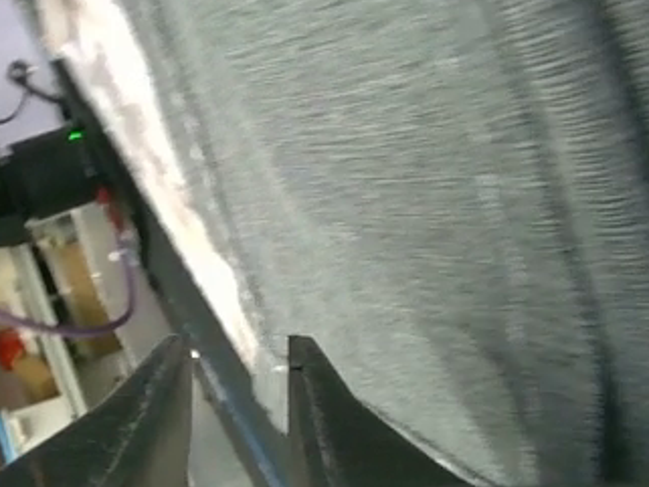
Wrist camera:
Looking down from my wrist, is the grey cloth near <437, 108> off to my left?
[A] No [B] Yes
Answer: A
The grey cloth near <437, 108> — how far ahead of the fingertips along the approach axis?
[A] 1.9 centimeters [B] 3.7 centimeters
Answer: B
